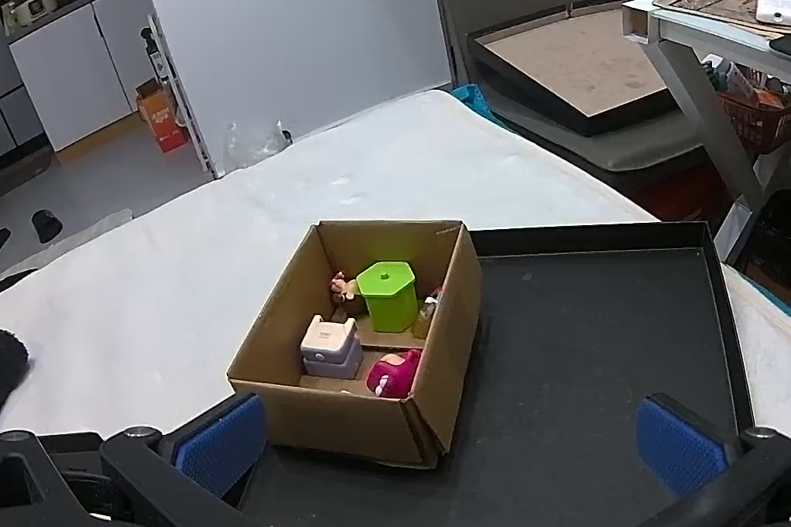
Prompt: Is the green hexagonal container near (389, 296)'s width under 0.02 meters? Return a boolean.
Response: false

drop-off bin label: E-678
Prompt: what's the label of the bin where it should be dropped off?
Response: it should go in the bin labelled E-678.

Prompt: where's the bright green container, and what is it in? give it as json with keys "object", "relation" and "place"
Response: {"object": "green container", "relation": "in", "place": "cardboard box"}

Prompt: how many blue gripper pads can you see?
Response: two

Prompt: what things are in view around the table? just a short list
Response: cardboard box, small toys, green container, black tray, white cloth, red basket

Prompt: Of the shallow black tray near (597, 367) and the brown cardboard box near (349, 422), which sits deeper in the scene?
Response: The farther one is the shallow black tray.

